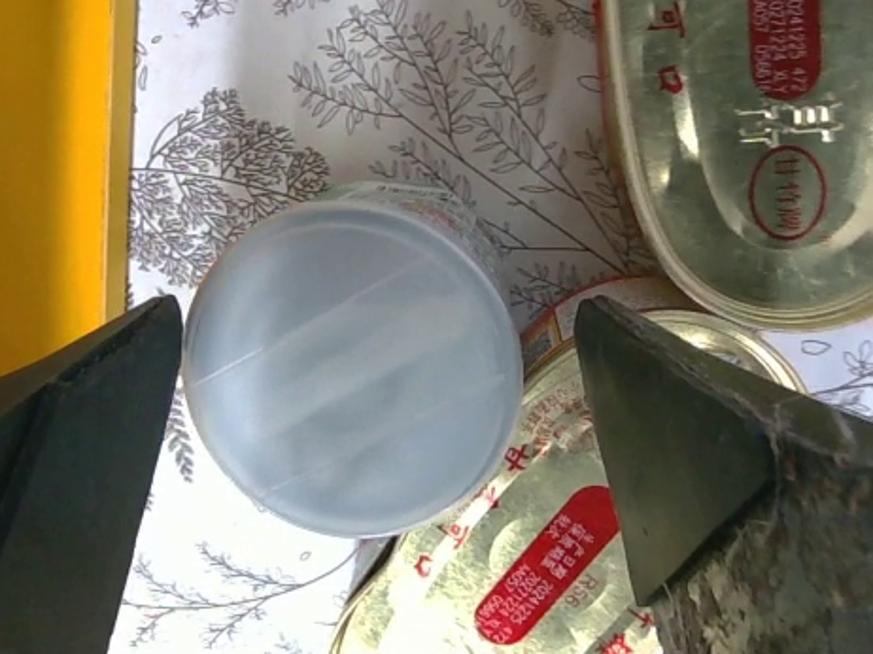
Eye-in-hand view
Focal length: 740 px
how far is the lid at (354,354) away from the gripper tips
0.8 inches.

